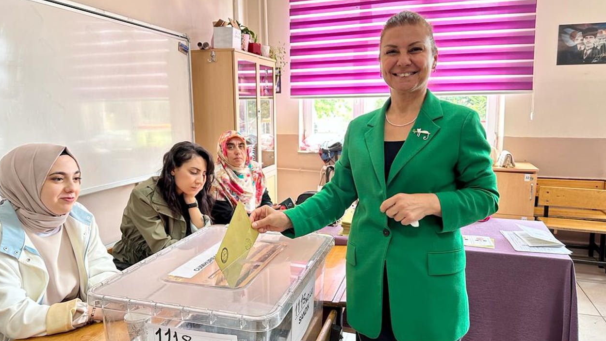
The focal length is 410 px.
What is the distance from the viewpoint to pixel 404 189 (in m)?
0.99

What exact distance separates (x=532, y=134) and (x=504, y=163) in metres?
0.52

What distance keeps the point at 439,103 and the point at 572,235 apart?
376 cm

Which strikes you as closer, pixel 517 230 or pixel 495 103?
pixel 517 230

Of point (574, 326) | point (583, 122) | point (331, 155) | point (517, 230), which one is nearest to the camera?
point (574, 326)

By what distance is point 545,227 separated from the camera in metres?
2.35

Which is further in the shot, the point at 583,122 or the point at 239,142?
the point at 583,122

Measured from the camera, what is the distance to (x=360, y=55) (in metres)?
4.27

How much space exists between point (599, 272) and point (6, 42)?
4.44m

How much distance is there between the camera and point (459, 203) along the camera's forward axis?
3.00ft

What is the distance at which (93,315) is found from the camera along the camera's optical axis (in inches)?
45.4

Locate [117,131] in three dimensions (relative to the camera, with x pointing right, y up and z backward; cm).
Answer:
(-116, 24, -256)

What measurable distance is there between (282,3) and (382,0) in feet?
3.58

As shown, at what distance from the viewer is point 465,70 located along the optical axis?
3.98 metres

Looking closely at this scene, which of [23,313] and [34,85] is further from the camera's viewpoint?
[34,85]

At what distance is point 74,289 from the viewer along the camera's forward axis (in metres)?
1.38

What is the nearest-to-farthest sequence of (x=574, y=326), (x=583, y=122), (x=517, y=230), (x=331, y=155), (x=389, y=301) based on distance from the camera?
1. (x=389, y=301)
2. (x=574, y=326)
3. (x=517, y=230)
4. (x=331, y=155)
5. (x=583, y=122)

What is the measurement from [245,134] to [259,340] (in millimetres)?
2947

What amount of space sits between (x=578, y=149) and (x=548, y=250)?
7.84ft

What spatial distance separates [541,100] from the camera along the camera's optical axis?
12.5 ft

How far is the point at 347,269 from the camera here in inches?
43.6

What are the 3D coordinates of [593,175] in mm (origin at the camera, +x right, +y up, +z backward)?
(2712, -45, -3794)

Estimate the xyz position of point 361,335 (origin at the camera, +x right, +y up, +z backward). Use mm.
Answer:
(156, -443, -1089)
